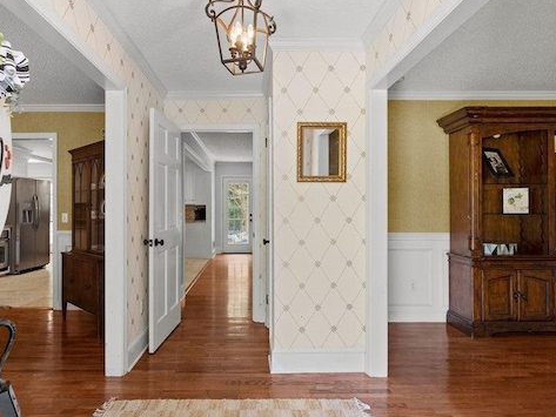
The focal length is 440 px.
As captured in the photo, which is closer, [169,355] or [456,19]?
[456,19]

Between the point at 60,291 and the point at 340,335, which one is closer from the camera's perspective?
the point at 340,335

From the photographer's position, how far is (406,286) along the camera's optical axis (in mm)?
4521

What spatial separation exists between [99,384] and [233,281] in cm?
411

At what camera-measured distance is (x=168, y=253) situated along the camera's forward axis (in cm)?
396

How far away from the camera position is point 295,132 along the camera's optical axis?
3166mm

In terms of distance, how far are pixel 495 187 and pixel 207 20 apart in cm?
311

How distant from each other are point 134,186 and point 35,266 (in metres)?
5.60

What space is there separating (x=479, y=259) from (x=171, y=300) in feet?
9.30

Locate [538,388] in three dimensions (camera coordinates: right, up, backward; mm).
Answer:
(1696, -1171, -2913)

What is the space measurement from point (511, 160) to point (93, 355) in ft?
13.9

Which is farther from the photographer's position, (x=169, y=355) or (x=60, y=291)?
(x=60, y=291)

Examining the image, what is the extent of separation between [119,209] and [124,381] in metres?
1.17

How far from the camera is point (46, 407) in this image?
2556 mm

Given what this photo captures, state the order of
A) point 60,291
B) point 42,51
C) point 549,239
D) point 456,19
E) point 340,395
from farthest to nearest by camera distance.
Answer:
1. point 60,291
2. point 549,239
3. point 42,51
4. point 340,395
5. point 456,19

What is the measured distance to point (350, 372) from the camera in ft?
10.3

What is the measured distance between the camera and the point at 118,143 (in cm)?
305

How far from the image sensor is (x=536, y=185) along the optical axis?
4254 millimetres

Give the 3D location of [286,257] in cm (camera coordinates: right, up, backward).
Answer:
(6, -36, -316)

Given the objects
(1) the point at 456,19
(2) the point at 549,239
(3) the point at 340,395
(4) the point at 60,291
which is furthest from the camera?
(4) the point at 60,291

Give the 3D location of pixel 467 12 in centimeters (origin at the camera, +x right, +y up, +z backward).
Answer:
(83, 87, -196)

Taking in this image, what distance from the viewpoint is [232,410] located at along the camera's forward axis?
2.54 meters

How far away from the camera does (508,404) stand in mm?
2673
